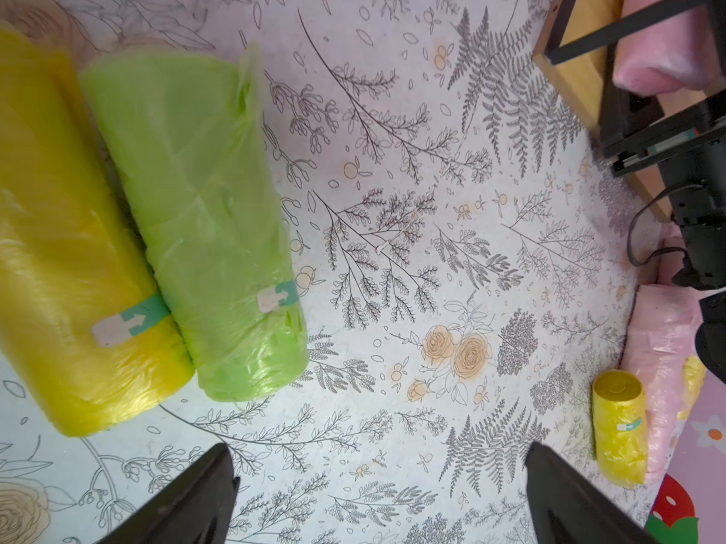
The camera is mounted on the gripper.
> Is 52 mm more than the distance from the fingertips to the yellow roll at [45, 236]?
no
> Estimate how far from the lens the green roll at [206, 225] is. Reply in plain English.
In this image, the depth of the green roll at [206, 225] is roughly 117 mm.
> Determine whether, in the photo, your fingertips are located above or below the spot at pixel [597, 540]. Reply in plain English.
The fingertips appear above the spot at pixel [597, 540] in the photo.
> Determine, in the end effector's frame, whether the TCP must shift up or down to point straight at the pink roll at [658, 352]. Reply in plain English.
To aim directly at the pink roll at [658, 352], the end effector must shift, in its own frame, down.
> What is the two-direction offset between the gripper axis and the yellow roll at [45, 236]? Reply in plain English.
The sideways and vertical offset from the gripper's axis to the yellow roll at [45, 236] is 111 mm left and 56 mm up.
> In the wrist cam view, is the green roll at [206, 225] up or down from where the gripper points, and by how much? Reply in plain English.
The end-effector-frame vertical offset from the gripper line to the green roll at [206, 225] comes out to 54 mm up.
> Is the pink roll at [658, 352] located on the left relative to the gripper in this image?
no
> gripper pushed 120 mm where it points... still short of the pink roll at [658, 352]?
yes
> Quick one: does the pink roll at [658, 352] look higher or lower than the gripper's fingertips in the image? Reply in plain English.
The pink roll at [658, 352] is higher in the image.
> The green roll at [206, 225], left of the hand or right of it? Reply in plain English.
From the hand's current position, the green roll at [206, 225] is to the left.
